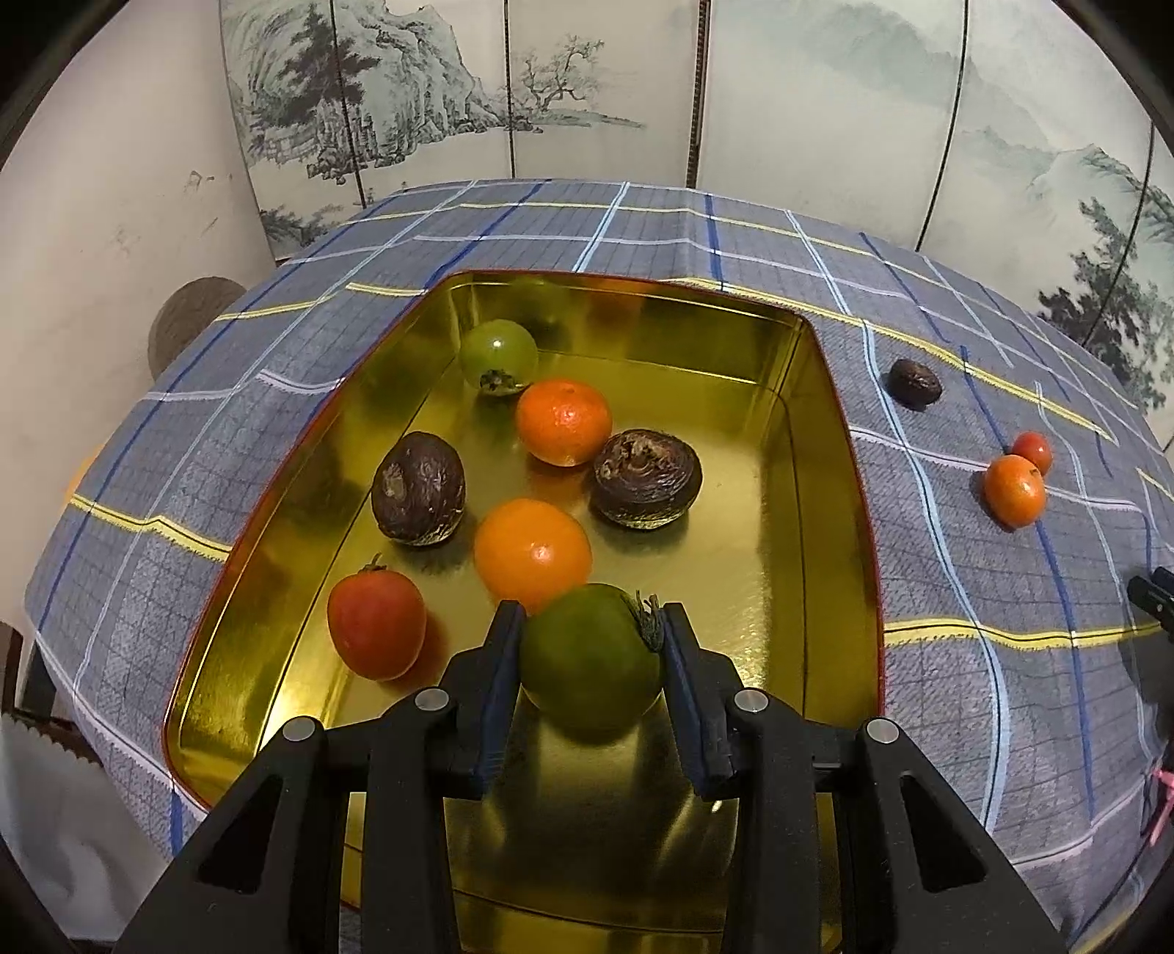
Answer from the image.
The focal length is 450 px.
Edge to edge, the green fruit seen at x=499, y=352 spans 35 millimetres.
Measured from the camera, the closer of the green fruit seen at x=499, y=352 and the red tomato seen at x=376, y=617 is the red tomato.
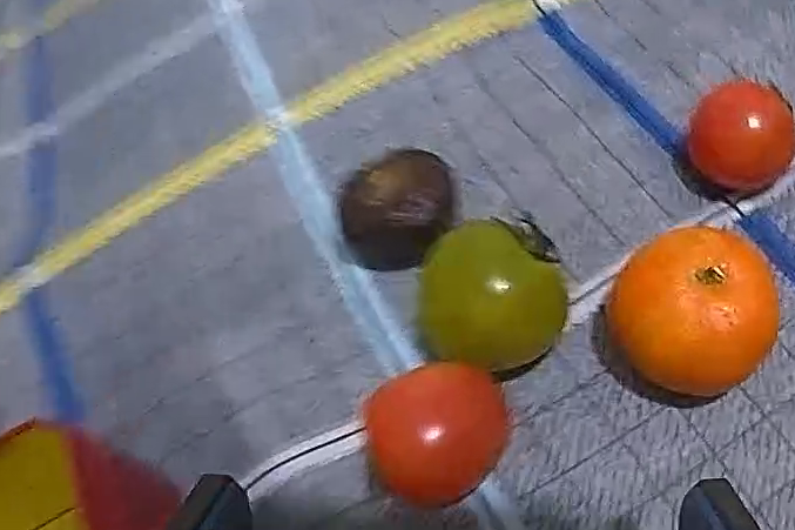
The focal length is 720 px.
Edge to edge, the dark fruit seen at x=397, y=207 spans 33 millimetres.
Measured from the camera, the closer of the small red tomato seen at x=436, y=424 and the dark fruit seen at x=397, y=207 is the small red tomato.
